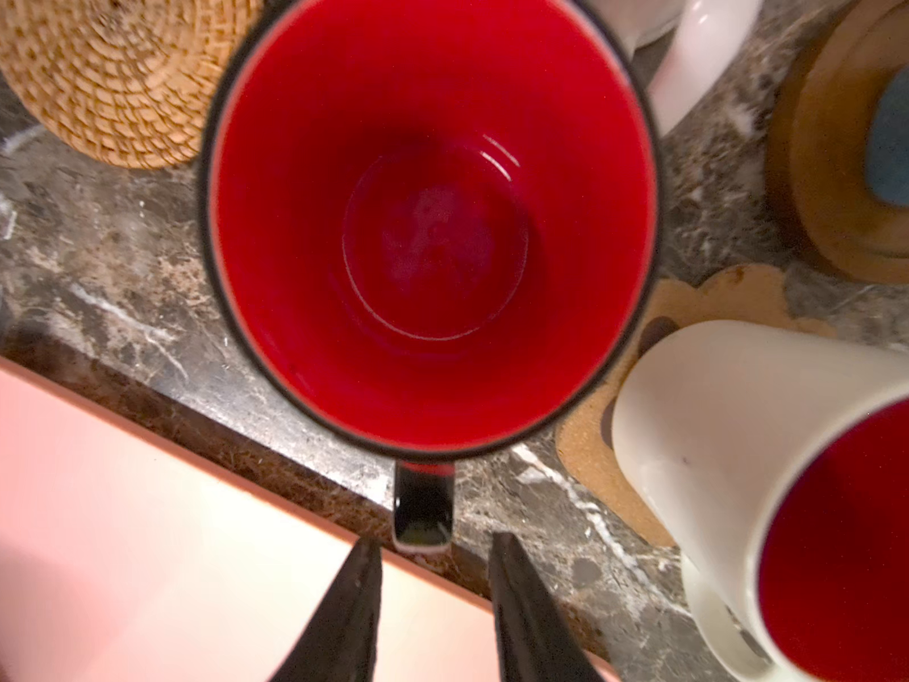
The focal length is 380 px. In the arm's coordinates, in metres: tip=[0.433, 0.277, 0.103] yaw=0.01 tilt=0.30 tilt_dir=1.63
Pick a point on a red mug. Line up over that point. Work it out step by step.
Red mug: at (431, 176)
Going straight down, the gripper lands at: (432, 556)
Error right in the picture: about -0.001 m
Error up in the picture: about 0.098 m
Picture right, in the arm's axes = (cos(yaw), sin(yaw)) = (cos(0.01), sin(0.01)) = (1.000, 0.010)
Picture up, in the arm's axes = (-sin(yaw), cos(yaw)) = (-0.010, 1.000)
Move = error right * picture right + error up * picture up = -0.001 * (1.000, 0.010) + 0.098 * (-0.010, 1.000) = (-0.002, 0.098) m
Target = tip + move = (0.433, 0.277) + (-0.002, 0.098) = (0.431, 0.375) m
Distance to move = sqrt((-0.002)^2 + 0.098^2) = 0.098 m
Lined up already (within 0.02 m)? 0.098 >= 0.02, so no
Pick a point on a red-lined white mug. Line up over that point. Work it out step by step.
Red-lined white mug: at (798, 448)
Going straight down, the gripper lands at: (432, 556)
Error right in the picture: about 0.085 m
Error up in the picture: about 0.026 m
Picture right, in the arm's axes = (cos(yaw), sin(yaw)) = (cos(0.01), sin(0.01)) = (1.000, 0.010)
Picture up, in the arm's axes = (-sin(yaw), cos(yaw)) = (-0.010, 1.000)
Move = error right * picture right + error up * picture up = 0.085 * (1.000, 0.010) + 0.026 * (-0.010, 1.000) = (0.085, 0.027) m
Target = tip + move = (0.433, 0.277) + (0.085, 0.027) = (0.518, 0.304) m
Distance to move = sqrt(0.085^2 + 0.027^2) = 0.089 m
Lined up already (within 0.02 m)? 0.089 >= 0.02, so no
